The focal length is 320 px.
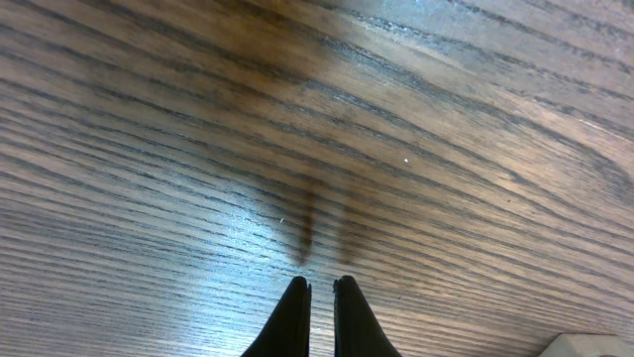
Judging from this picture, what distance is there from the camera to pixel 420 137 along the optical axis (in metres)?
0.083

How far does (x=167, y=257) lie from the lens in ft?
0.323

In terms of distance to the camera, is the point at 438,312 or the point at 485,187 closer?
the point at 485,187

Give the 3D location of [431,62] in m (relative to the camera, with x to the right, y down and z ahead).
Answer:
(0.026, -0.027, 0.073)

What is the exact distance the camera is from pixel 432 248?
104mm

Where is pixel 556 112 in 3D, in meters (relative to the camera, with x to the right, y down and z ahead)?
(0.061, -0.017, 0.081)

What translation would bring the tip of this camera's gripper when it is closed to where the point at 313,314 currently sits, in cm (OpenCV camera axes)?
(-0.1, 1.6, 2.2)

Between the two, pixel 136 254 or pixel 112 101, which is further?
pixel 136 254

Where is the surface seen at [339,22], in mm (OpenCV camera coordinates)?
(4, -33, 67)

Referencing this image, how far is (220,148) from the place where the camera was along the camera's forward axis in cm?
8.1

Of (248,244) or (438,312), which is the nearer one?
(248,244)

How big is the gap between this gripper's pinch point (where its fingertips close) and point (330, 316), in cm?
3.0

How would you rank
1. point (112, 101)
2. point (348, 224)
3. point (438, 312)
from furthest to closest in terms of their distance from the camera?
point (438, 312) → point (348, 224) → point (112, 101)

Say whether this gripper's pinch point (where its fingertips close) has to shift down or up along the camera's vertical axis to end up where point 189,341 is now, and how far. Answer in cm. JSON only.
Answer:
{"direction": "down", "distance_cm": 2.8}

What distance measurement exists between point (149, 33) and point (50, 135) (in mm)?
36

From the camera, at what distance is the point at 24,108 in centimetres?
7.2

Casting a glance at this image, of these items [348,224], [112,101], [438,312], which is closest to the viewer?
[112,101]

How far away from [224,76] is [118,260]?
0.068m

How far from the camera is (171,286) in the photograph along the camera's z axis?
0.345ft

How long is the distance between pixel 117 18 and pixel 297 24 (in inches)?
1.43

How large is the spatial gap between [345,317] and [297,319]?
0.010 metres

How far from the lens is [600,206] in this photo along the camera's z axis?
0.099 meters

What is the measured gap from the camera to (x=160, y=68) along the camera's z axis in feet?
0.229

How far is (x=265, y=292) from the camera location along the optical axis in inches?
4.31

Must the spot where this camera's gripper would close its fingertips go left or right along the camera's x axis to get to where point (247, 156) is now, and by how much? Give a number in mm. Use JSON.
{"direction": "left", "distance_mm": 17}

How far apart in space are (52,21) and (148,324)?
9.9 cm
